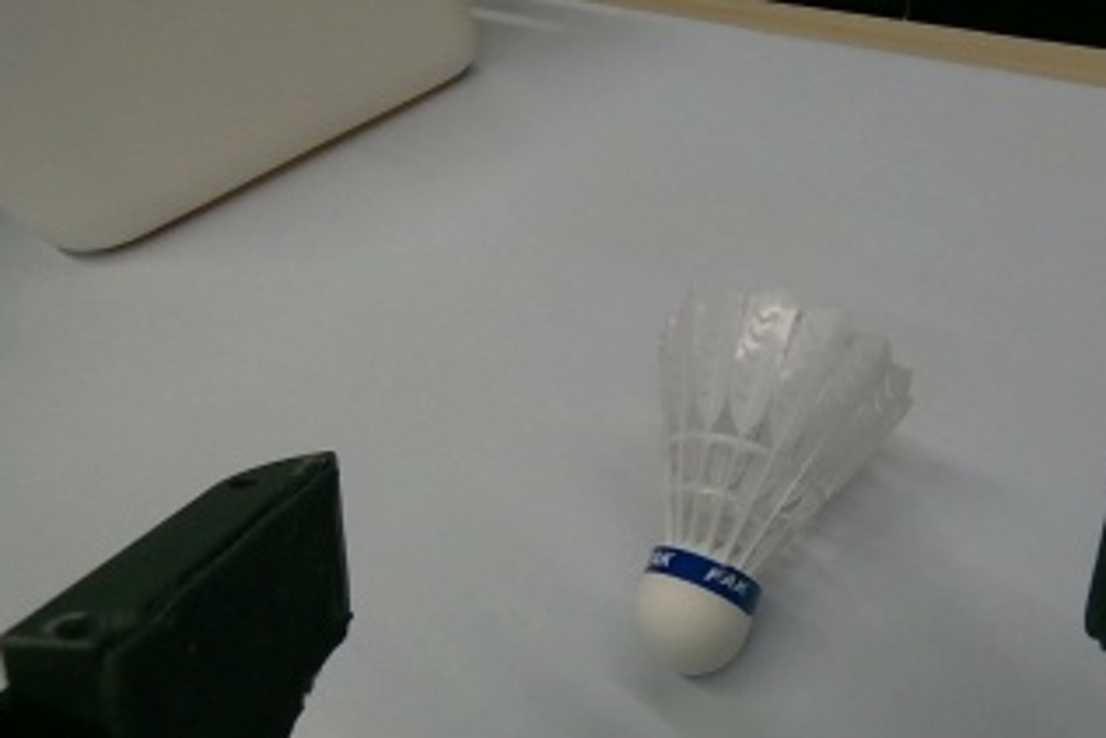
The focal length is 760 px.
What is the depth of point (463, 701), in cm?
16.9
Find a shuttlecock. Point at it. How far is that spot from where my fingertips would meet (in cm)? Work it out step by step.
Where the fingertips would meet: pixel (699, 463), depth ~ 11.2 cm
Shuttlecock: pixel (754, 470), depth ~ 16.4 cm
Forward = object depth - fingertip depth = 16.4 - 11.2 = 5.2 cm
Right of the fingertips ~ 1.6 cm
Down from the fingertips ~ 0.5 cm
Straight-line distance = sqrt(forward**2 + right**2 + down**2) = sqrt(5.2**2 + 1.6**2 + 0.5**2) = 5.5 cm
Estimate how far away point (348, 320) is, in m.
0.28
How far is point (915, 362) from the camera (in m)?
0.22
